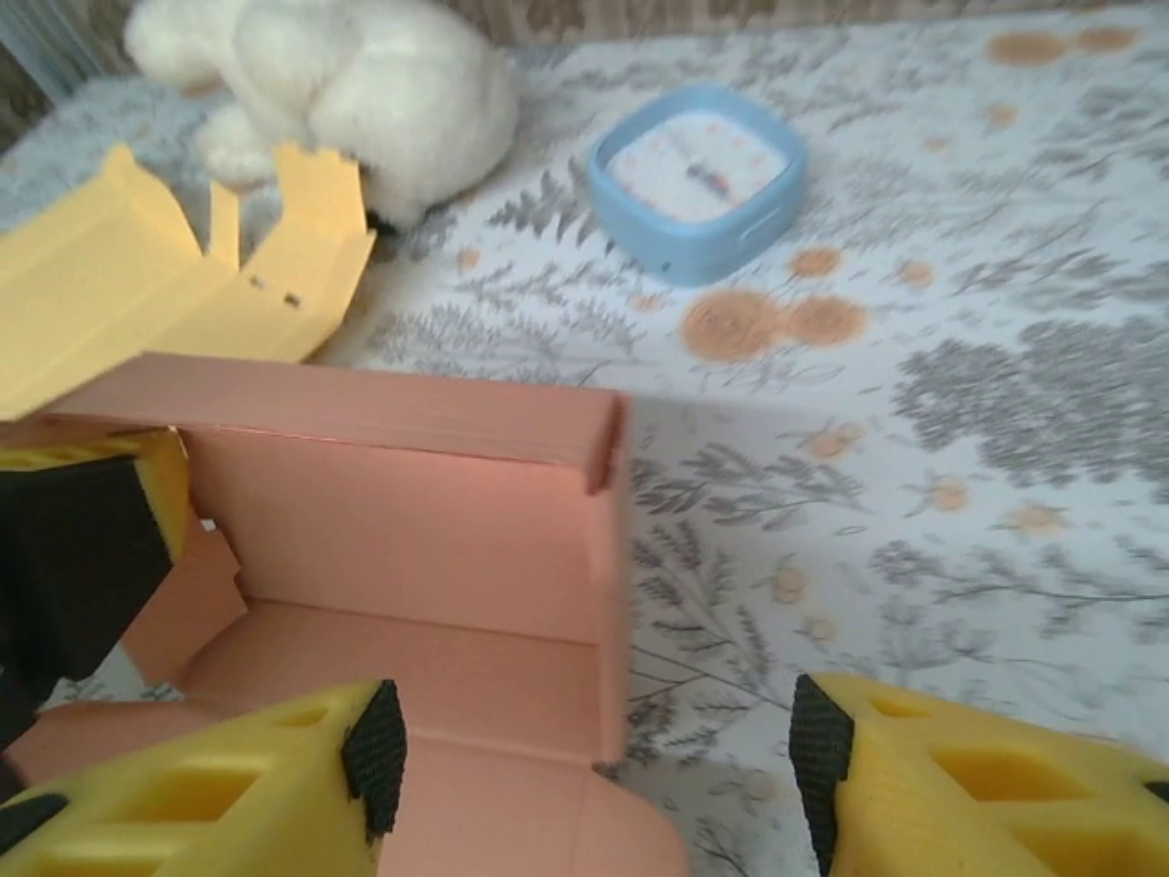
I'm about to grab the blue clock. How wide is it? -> about 9.8 centimeters
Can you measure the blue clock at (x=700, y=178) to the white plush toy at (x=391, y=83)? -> about 15.8 centimeters
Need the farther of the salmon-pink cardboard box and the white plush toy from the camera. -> the white plush toy
